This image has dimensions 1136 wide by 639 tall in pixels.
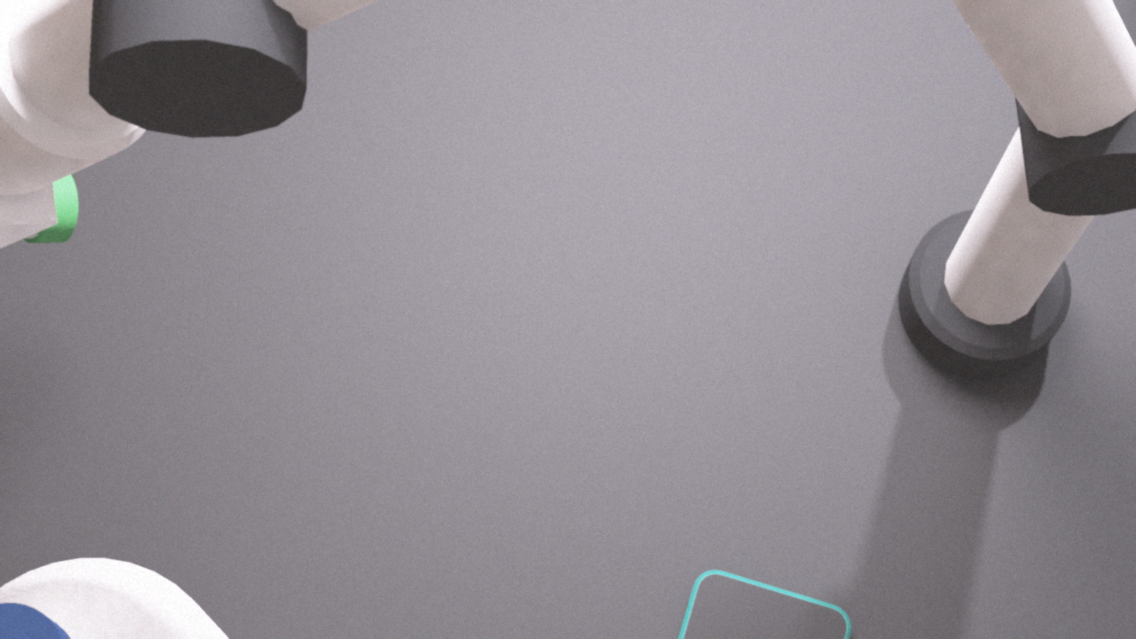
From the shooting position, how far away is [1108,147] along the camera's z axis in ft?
2.01

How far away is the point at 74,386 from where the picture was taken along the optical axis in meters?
0.82

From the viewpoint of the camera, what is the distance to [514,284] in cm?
83.5

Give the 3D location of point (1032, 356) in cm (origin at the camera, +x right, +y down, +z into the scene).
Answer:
(20.1, 1.6, 80.3)

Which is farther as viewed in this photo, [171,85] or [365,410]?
[365,410]

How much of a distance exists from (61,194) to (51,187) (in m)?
0.16

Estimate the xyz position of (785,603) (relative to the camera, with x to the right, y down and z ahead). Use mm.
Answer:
(91, 119, 778)

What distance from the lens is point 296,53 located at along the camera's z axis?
45.5cm

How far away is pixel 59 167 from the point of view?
52.8 centimetres

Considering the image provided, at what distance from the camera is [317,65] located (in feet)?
2.86

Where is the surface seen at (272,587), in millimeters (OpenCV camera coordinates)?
(-125, 114, 788)

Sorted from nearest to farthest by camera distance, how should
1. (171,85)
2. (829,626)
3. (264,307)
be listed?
(171,85) < (829,626) < (264,307)

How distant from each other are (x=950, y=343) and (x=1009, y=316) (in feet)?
0.09

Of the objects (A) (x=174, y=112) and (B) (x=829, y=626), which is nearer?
(A) (x=174, y=112)

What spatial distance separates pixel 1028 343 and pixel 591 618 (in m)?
0.22

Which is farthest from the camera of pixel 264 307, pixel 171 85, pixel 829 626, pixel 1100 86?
pixel 264 307

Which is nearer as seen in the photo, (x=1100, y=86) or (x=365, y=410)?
(x=1100, y=86)

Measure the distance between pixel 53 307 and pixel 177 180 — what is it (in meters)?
0.08

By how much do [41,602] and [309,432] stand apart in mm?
303

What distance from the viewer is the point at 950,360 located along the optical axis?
80.6cm

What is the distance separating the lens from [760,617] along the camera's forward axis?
2.547 feet

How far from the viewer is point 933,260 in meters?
0.80

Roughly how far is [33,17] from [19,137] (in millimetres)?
34
